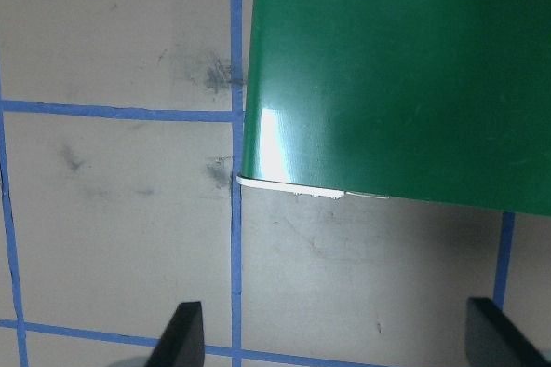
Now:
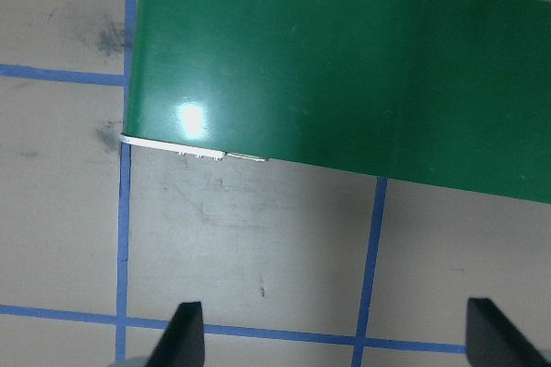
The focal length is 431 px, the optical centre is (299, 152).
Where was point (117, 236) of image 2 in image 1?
[230, 270]
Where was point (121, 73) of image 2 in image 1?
[229, 109]
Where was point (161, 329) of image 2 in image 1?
[276, 362]
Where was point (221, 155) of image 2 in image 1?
[339, 194]
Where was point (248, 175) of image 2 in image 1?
[360, 207]
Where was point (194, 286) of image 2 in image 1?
[307, 320]
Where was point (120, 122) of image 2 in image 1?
[230, 158]
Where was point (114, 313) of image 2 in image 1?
[229, 345]
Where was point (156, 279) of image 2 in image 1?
[270, 313]
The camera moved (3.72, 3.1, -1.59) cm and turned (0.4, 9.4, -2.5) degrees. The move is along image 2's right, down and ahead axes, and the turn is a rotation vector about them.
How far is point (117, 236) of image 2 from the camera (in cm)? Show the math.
In image 1: (230, 270)
Lens distortion: small
Corrected for the turn = (230, 270) rotated by (-0.4, -9.4, 2.5) degrees = (149, 273)
Disparity in y = 273 - 236 = 37 px
Pixels from centre = 273 - 152 = 121 px
Depth = (focal length × move down - pixels from centre × move ahead) / disparity = (431 × 3.1 - 121 × (-1.59)) / 37 = (1336.1 - (-192.39)) / 37 = 1528.49 / 37 = 41.3 cm
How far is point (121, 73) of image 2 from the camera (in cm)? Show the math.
In image 1: (229, 109)
Lens distortion: small
Corrected for the turn = (229, 109) rotated by (-0.4, -9.4, 2.5) degrees = (156, 106)
Disparity in x = 156 - 121 = 35 px
Pixels from centre = 156 - 299 = -143 px
Depth = (focal length × move right - pixels from centre × move ahead) / disparity = (431 × 3.72 - (-143) × (-1.59)) / 35 = (1603.32 - 227.37) / 35 = 1375.95 / 35 = 39.3 cm
